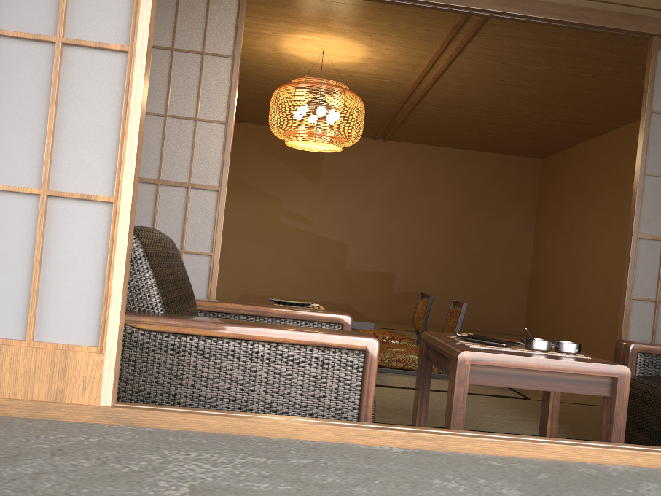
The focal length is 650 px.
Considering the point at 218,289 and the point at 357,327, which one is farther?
the point at 218,289

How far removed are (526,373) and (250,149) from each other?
23.9ft

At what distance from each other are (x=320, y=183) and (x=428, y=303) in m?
3.68

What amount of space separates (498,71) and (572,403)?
290cm

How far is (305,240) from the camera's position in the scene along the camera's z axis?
8852 millimetres

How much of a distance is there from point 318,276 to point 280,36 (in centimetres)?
415

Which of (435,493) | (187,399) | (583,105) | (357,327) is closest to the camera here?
(435,493)

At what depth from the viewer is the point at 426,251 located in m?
8.96

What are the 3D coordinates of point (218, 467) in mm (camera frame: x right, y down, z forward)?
(-179, 349, 1022)

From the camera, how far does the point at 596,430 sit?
3294mm

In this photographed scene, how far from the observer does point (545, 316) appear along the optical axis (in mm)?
8333

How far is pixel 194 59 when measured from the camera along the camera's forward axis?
10.4 feet

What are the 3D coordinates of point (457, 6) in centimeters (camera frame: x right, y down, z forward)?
(58, -109, 297)

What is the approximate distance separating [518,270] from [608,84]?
12.8 feet

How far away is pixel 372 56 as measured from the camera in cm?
552

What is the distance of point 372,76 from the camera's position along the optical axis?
19.9ft

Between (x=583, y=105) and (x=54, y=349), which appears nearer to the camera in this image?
(x=54, y=349)

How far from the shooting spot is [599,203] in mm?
7210

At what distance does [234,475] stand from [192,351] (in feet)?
2.51

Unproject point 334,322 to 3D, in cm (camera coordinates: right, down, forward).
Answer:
(1, 29, 250)

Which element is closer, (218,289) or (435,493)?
(435,493)

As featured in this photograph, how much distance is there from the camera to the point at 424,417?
2357 mm

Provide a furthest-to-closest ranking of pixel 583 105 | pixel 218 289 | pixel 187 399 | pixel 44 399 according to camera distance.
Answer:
1. pixel 218 289
2. pixel 583 105
3. pixel 187 399
4. pixel 44 399
